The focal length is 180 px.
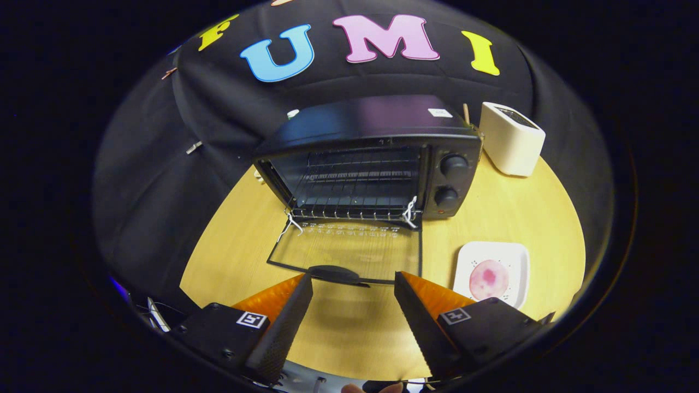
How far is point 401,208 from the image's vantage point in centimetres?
27.4

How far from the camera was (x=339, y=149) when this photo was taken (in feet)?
0.69

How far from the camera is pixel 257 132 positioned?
28.68 inches

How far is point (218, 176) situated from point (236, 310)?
3.064 ft

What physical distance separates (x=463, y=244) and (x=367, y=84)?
0.68 meters

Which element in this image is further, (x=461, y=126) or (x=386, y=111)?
(x=386, y=111)

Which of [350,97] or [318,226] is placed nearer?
[318,226]

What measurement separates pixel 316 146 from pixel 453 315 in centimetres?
23.3

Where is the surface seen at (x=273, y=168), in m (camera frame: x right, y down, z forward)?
(-0.135, -0.067, 0.274)

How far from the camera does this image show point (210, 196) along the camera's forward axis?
0.69m

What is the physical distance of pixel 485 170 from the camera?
359 millimetres

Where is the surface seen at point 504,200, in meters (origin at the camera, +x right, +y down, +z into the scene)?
(0.327, -0.009, 0.289)

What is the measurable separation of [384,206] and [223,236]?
44.6cm

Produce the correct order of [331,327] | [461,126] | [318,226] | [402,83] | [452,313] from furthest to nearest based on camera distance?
[402,83] > [318,226] > [331,327] > [461,126] > [452,313]

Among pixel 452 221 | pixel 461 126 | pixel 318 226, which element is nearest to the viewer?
pixel 461 126

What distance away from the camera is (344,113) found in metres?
0.27

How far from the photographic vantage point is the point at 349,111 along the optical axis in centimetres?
27.6

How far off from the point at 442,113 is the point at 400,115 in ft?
0.23

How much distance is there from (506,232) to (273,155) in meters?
0.43

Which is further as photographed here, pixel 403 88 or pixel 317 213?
pixel 403 88

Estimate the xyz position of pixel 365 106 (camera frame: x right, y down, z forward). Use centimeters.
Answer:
(2.0, -20.6, 28.4)

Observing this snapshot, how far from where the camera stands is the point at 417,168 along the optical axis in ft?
0.76

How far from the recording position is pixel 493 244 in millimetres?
239
